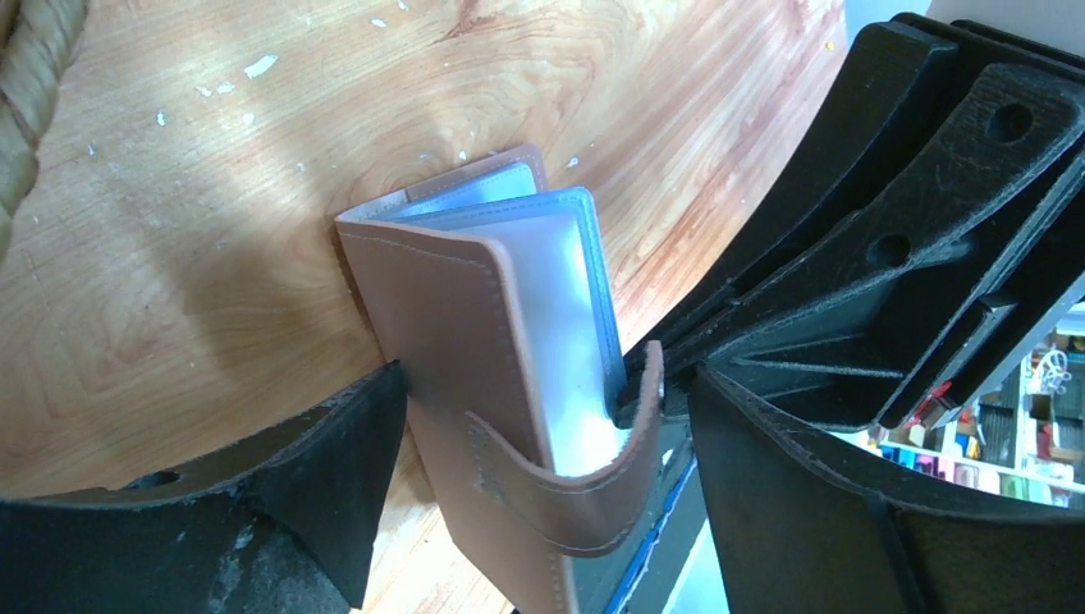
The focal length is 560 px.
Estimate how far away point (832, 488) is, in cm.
7.6
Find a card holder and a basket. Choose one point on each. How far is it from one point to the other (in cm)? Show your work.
Card holder: at (472, 248), depth ≈ 10.6 cm
Basket: at (35, 44), depth ≈ 10.1 cm
Gap across the image ≈ 8.8 cm
Depth gap = 10.6 - 10.1 = 0.5 cm
Straight-line distance = sqrt(gap across the image^2 + depth gap^2) = sqrt(8.8^2 + 0.5^2) = 8.8 cm
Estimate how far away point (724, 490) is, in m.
0.119
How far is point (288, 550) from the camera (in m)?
0.082
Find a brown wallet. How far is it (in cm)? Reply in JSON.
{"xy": [532, 517], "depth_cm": 11.8}
